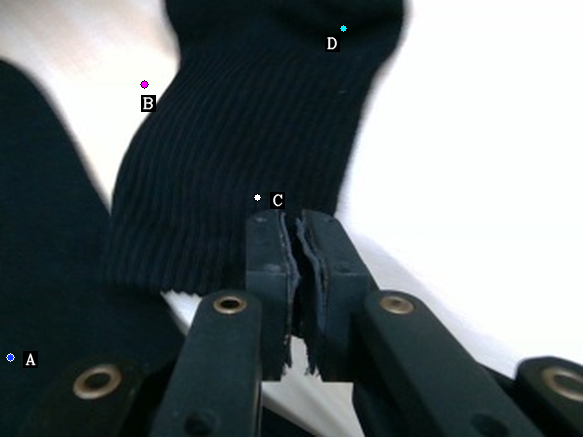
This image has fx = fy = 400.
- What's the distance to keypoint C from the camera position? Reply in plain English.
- From the lens, keypoint C is about 0.115 m away.
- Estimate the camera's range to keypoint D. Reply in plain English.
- In camera coordinates, keypoint D has a depth of 0.144 m.
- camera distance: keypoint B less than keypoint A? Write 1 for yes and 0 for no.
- 0
